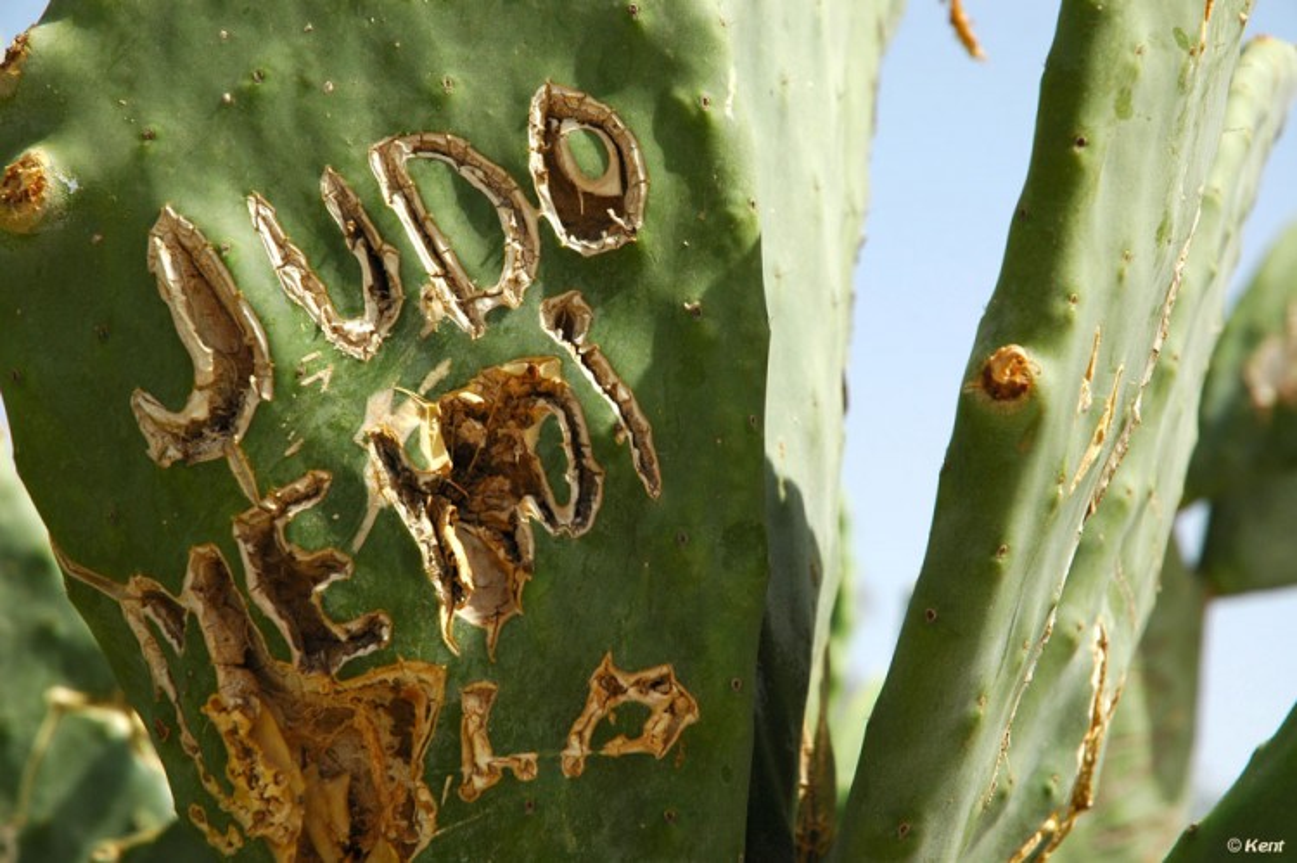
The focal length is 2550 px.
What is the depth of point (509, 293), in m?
0.71
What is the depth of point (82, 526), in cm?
71.9
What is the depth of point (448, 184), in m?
0.72
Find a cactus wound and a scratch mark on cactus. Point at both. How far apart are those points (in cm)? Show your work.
Cactus wound: pixel (208, 350), depth: about 70.2 cm
Scratch mark on cactus: pixel (1149, 369), depth: about 76.7 cm
Gap in the image plane: about 27.2 cm
Depth gap = 76.7 - 70.2 = 6.5 cm
Straight-line distance = sqrt(gap in the image plane^2 + depth gap^2) = sqrt(27.2^2 + 6.5^2) = 28.0 cm
